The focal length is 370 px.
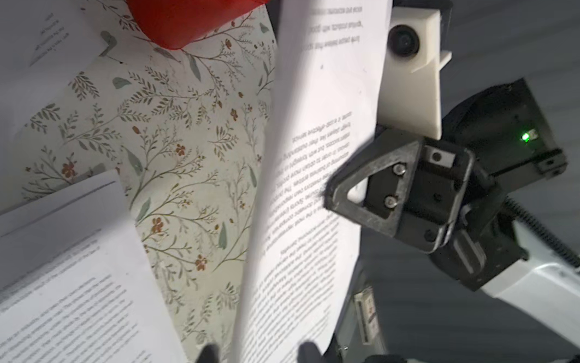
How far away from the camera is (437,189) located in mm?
257

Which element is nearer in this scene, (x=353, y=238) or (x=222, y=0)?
(x=353, y=238)

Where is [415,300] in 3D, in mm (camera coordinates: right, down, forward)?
(268, 239, 850)

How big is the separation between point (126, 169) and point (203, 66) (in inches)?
7.52

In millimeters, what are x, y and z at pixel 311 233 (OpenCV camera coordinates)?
(10, 25, 197)

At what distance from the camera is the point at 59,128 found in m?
0.302

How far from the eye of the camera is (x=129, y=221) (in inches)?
13.51

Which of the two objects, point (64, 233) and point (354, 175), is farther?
point (64, 233)

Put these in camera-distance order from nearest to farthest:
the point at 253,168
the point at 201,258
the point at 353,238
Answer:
the point at 353,238
the point at 201,258
the point at 253,168

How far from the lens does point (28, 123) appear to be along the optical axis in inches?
11.00

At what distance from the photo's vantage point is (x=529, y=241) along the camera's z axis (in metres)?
0.349

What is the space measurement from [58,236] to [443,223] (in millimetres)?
291

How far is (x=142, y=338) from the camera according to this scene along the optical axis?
343mm

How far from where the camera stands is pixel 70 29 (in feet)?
1.050

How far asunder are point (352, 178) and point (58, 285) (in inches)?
9.54

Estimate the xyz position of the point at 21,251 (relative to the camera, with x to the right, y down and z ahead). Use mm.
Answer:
(-201, 48, 261)

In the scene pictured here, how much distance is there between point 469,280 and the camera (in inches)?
13.73

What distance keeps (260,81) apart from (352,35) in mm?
453

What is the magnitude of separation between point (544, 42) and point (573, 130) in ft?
0.457

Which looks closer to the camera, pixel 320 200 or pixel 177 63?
pixel 320 200

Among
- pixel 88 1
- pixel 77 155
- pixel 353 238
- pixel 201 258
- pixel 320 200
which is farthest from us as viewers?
pixel 201 258

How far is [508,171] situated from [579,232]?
1.621ft

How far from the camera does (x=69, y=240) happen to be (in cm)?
29.3
